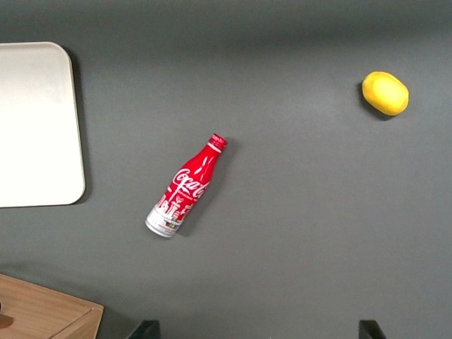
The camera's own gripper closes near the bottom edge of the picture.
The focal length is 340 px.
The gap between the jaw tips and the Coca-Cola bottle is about 429 millimetres.
